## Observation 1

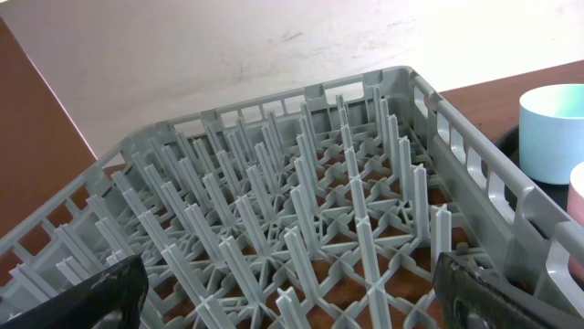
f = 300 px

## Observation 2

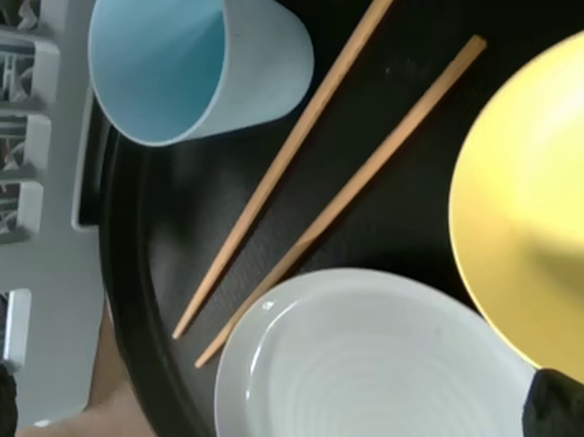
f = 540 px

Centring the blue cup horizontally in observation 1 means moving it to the left.
